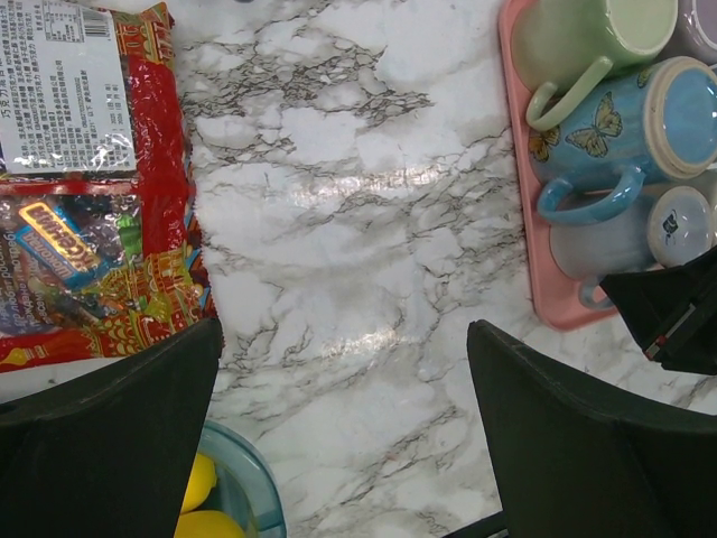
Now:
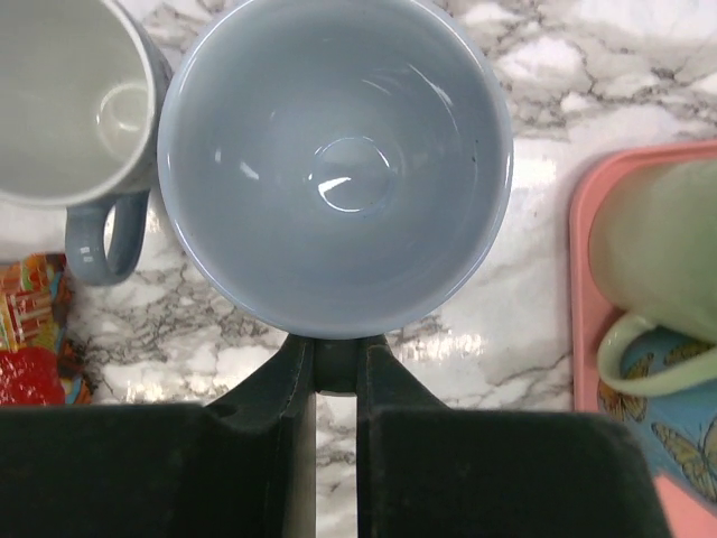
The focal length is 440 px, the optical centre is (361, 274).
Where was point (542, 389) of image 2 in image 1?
[495, 152]
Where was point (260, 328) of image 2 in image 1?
[311, 94]
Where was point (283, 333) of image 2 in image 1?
[328, 99]
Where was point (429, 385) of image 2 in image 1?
[426, 144]
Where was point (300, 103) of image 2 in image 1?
out of view
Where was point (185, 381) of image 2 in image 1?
[258, 133]
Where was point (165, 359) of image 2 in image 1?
[243, 114]
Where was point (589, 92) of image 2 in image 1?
out of view
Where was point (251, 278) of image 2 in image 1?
out of view
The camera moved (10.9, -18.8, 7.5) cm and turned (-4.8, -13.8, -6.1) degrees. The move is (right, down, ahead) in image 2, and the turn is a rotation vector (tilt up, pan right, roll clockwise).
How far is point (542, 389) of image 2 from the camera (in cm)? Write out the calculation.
Same point in image 1: (495, 152)
Lens distortion: small
Without the rotation = (495, 152) rotated by (4.8, 13.8, 6.1) degrees = (646, 117)
Shift in y = 117 - 389 = -272 px
Pixels from centre = 117 - 274 = -157 px
Depth = (focal length * move down - pixels from centre * move ahead) / shift = (440 * (-18.8) - (-157) * 7.5) / (-272) = (-8272 - (-1177.5)) / (-272) = -7094.5 / (-272) = 26.1 cm
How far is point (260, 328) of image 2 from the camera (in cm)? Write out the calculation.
Same point in image 1: (311, 94)
Lens distortion: small
Without the rotation = (311, 94) rotated by (4.8, 13.8, 6.1) degrees = (440, 49)
Shift in y = 49 - 328 = -279 px
Pixels from centre = 49 - 274 = -225 px
Depth = (focal length * move down - pixels from centre * move ahead) / shift = (440 * (-18.8) - (-225) * 7.5) / (-279) = (-8272 - (-1687.5)) / (-279) = -6584.5 / (-279) = 23.6 cm
